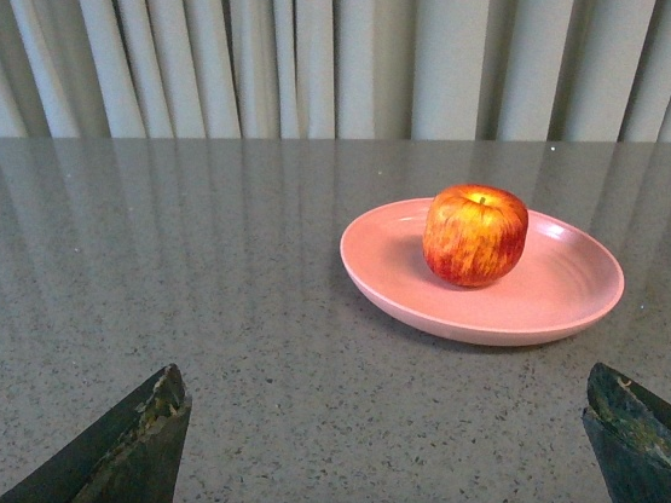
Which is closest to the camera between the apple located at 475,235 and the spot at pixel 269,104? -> apple located at 475,235
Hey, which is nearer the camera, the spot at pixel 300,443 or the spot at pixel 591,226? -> spot at pixel 300,443
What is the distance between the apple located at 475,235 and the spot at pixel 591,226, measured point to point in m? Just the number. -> 0.216
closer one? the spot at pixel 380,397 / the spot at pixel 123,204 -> spot at pixel 380,397
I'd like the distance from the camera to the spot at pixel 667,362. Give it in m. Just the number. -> 0.281
